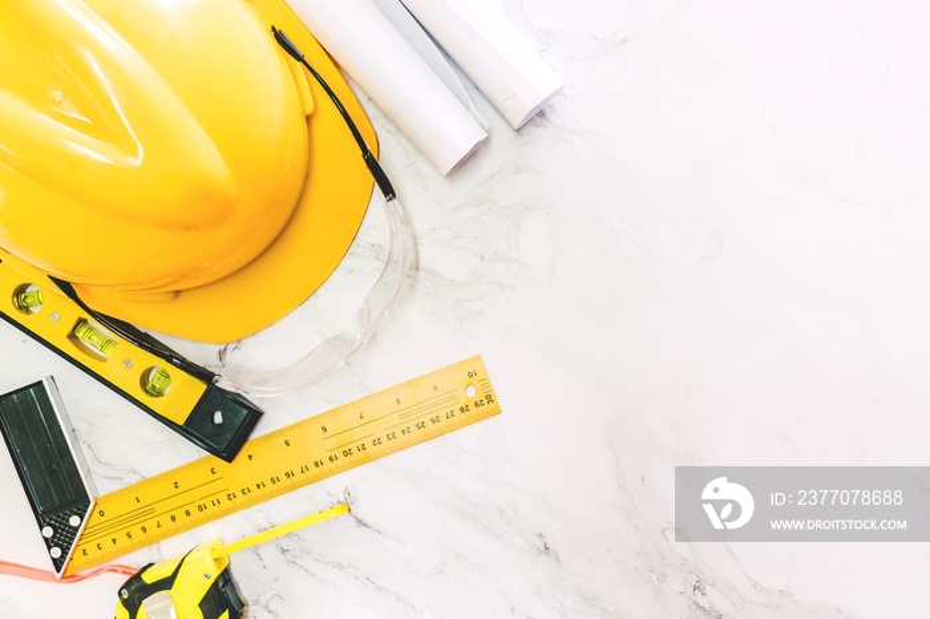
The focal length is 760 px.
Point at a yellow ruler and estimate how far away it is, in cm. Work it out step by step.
Position in the image: (284, 460)
Edge pixels: (77, 543), (488, 380)
Size in pixels = √((488 - 77)² + (543 - 380)²) = 442 px
True size ≈ 28.4 cm
Distance = focal length · true size / size in pixels = 760 · 28.4 / 442 = 48.8 cm
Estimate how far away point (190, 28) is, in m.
0.378
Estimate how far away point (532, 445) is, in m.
0.490
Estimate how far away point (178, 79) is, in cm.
37.0
